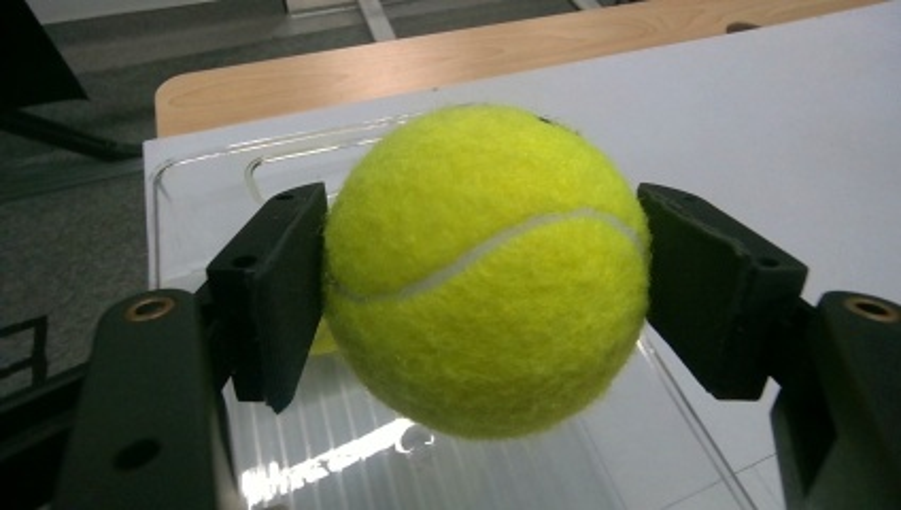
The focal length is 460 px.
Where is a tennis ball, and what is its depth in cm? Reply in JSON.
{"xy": [485, 279], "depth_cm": 6.1}
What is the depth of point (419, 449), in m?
0.204
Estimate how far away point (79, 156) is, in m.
1.157
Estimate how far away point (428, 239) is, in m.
0.063
